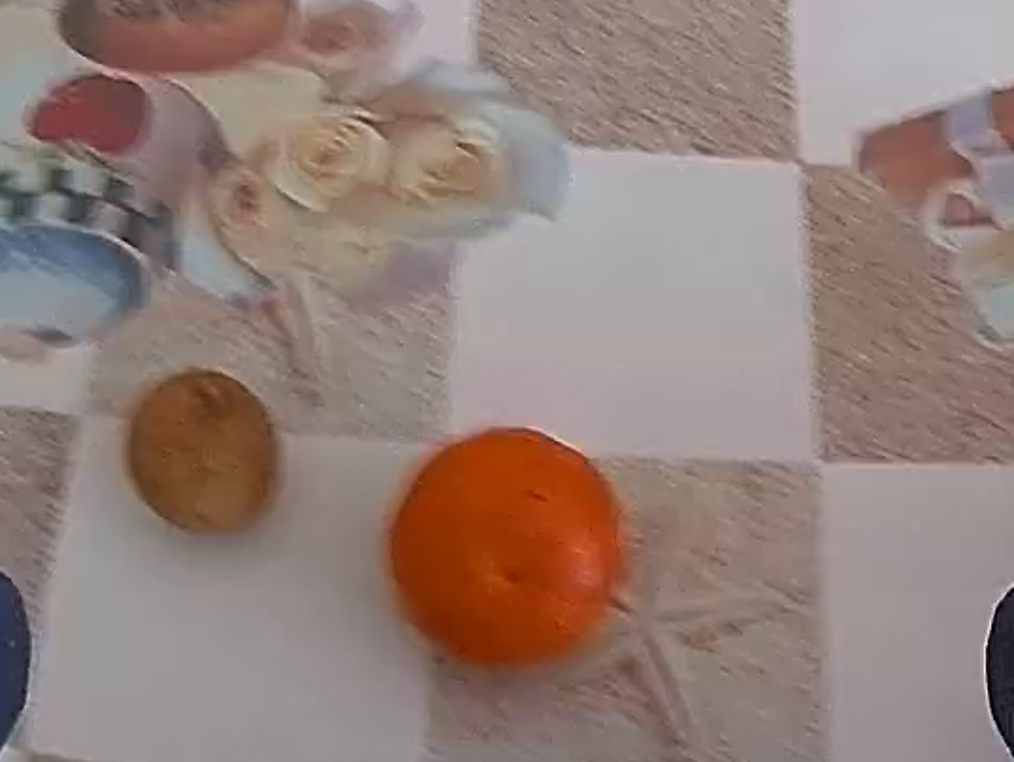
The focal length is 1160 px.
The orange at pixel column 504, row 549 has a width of 3 cm.
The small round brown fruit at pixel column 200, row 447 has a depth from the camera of 18 cm.
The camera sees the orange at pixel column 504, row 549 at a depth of 16 cm.
